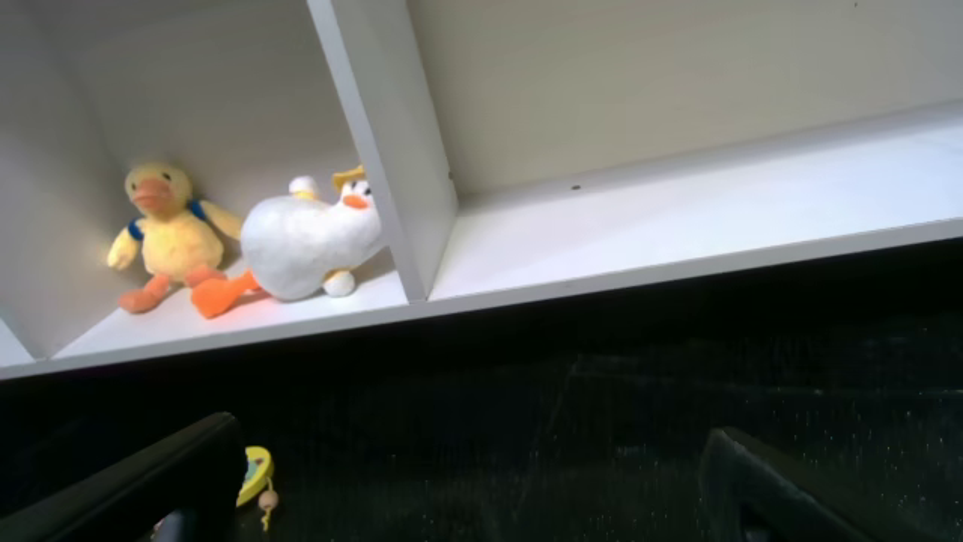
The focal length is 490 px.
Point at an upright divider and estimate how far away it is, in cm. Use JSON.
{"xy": [382, 136], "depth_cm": 29.1}
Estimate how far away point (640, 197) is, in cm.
39.7
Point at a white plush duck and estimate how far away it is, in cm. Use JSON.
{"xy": [301, 240], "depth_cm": 34.1}
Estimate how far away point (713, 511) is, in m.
0.10
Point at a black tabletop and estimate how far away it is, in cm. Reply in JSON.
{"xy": [604, 375], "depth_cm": 34.9}
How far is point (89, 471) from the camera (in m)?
0.39
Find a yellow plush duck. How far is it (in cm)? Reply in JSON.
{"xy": [163, 226], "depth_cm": 42.8}
